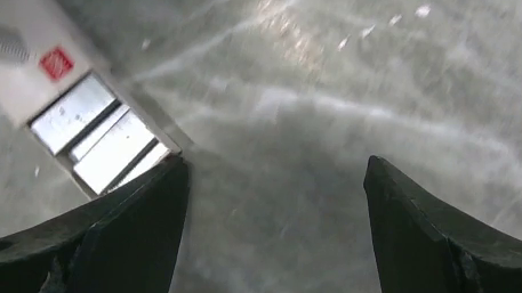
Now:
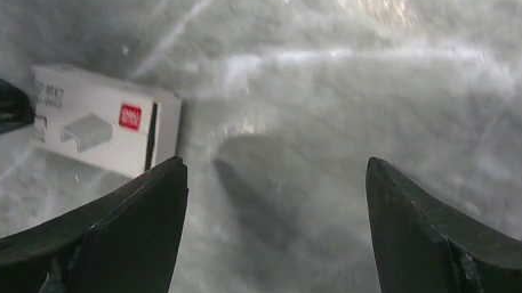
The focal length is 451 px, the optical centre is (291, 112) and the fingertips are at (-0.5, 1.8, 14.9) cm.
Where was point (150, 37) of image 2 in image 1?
[180, 38]
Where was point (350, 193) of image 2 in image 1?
[357, 254]
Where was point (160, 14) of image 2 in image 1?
[199, 18]
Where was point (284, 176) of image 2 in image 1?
[292, 221]
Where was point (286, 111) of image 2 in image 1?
[310, 156]
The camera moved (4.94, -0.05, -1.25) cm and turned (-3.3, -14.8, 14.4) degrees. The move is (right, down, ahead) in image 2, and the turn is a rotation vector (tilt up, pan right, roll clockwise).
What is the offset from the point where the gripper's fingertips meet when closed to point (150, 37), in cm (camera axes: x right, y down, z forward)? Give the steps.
In image 1: (180, 38)
Lens distortion: small
With the camera's turn undone = (180, 38) rotated by (3.3, 14.8, -14.4) degrees = (279, 29)
Shift in x = 279 - 150 = 129 px
Pixels from centre = 279 - 291 = -12 px
Depth = (focal length * move right - pixels from centre * move ahead) / shift = (451 * 4.94 - (-12) * (-1.25)) / 129 = (2227.94 - 15) / 129 = 2212.94 / 129 = 17.2 cm
Right of the camera = (x - centre x) * depth / focal length = (150 - 291) * 17.2 / 451 = -5.4 cm
Down from the camera = (y - centre y) * depth / focal length = (37 - 112) * 17.2 / 451 = -2.9 cm
Offset = (right, down, depth) - fingertips = (-5.4, -2.9, 17.2) - (-0.5, 1.8, 14.9) = (-4.9, -4.7, 2.3) cm
Between the fingers? no
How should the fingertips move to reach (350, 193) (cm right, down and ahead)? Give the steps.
In image 1: (357, 254)
Lens distortion: small
With the camera's turn undone = (357, 254) rotated by (3.3, 14.8, -14.4) degrees = (514, 199)
Shift in x = 514 - 350 = 164 px
Pixels from centre = 514 - 291 = 223 px
Depth = (focal length * move right - pixels from centre * move ahead) / shift = (451 * 4.94 - 223 * (-1.25)) / 164 = (2227.94 - (-278.75)) / 164 = 2506.69 / 164 = 15.3 cm
Right of the camera = (x - centre x) * depth / focal length = (350 - 291) * 15.3 / 451 = 2.0 cm
Down from the camera = (y - centre y) * depth / focal length = (193 - 112) * 15.3 / 451 = 2.7 cm
Offset = (right, down, depth) - fingertips = (2.0, 2.7, 15.3) - (-0.5, 1.8, 14.9) = (2.5, 0.9, 0.4) cm
Between the fingers? maybe
